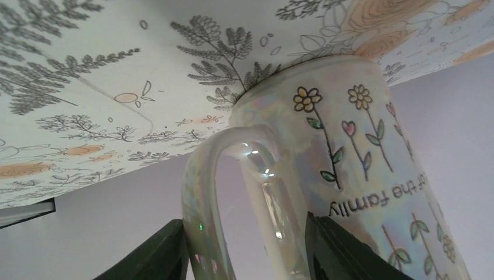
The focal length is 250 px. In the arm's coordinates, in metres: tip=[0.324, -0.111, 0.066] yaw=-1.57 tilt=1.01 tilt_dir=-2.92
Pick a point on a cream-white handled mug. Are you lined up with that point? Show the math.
Cream-white handled mug: at (314, 137)
Where the gripper would land, going straight down: (205, 86)
Error right in the image ≈ 0.036 m
Error up in the image ≈ -0.001 m
Image right, in the arm's axes = (cos(yaw), sin(yaw)) = (cos(-1.57), sin(-1.57)) = (0.001, -1.000)
Image up, in the arm's axes = (-sin(yaw), cos(yaw)) = (1.000, 0.001)
Move = error right · image right + error up · image up = 0.036 · (0.001, -1.000) + (-0.001) · (1.000, 0.001) = (-0.001, -0.036) m
Goal = tip + move = (0.324, -0.111) + (-0.001, -0.036) = (0.323, -0.147) m
Distance to move = √((-0.001)² + (-0.036)²) = 0.036 m
Lined up (within 0.02 m)? 0.036 ≥ 0.02, so no
